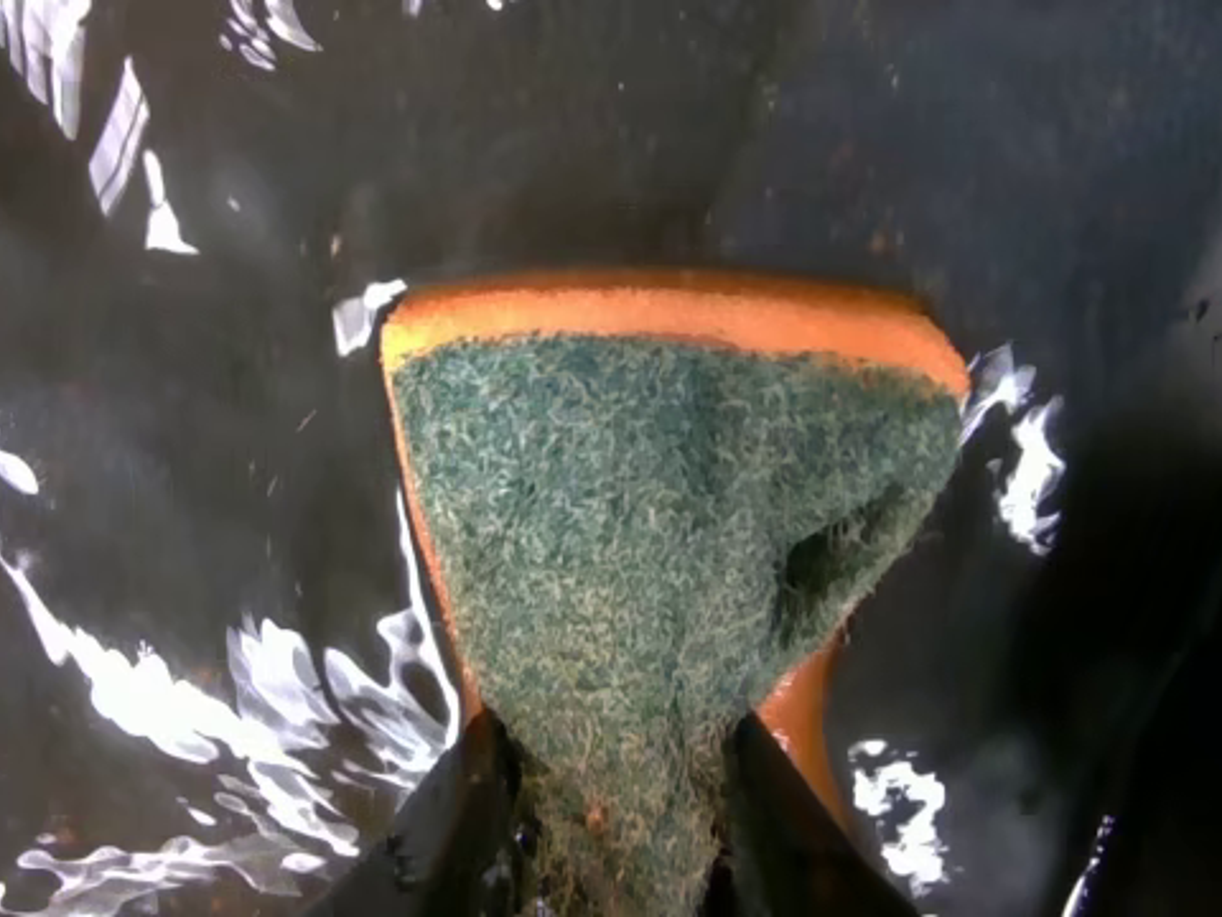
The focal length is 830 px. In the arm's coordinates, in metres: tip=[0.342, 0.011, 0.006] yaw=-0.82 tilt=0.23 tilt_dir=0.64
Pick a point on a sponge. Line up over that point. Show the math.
Sponge: pixel (678, 429)
Going straight down, the gripper lands at: (612, 752)
Offset right in the picture ≈ 0.006 m
Offset up in the picture ≈ 0.040 m
Picture right, in the arm's axes = (cos(yaw), sin(yaw)) = (cos(-0.82), sin(-0.82)) = (0.682, -0.731)
Picture up, in the arm's axes = (-sin(yaw), cos(yaw)) = (0.731, 0.682)
Move = offset right × picture right + offset up × picture up = 0.006 × (0.682, -0.731) + 0.040 × (0.731, 0.682) = (0.033, 0.023) m
New position = tip + move = (0.342, 0.011) + (0.033, 0.023) = (0.375, 0.034) m
Length of the move = √(0.033² + 0.023²) = 0.040 m
Lined up already (within 0.02 m)? 0.040 ≥ 0.02, so no
